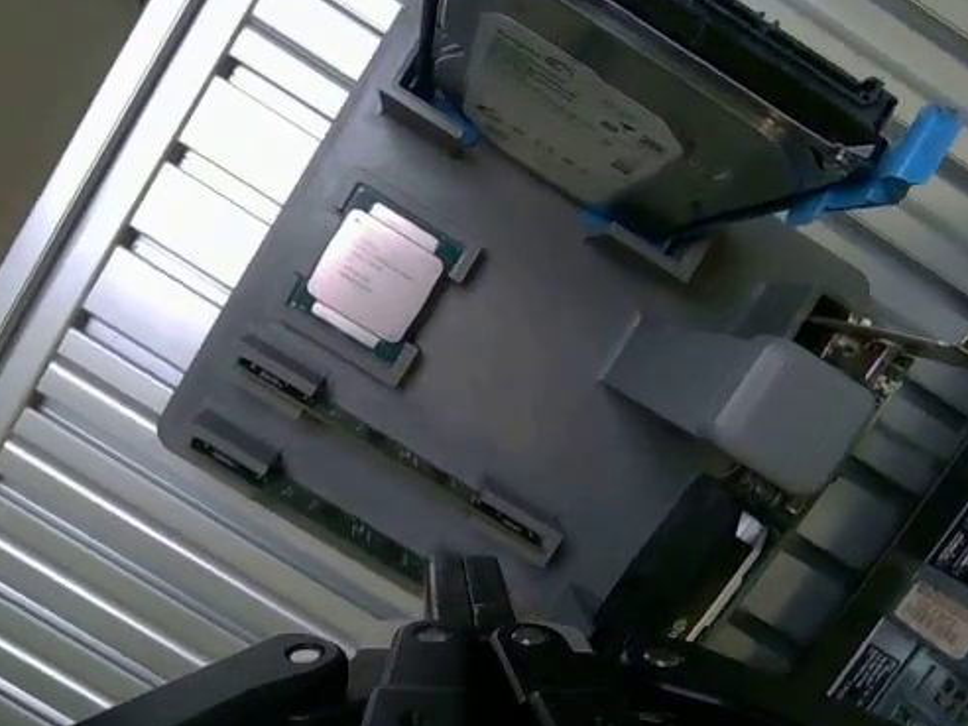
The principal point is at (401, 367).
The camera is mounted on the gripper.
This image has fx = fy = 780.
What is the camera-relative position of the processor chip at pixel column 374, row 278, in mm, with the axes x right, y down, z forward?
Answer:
(-10, -34, 294)
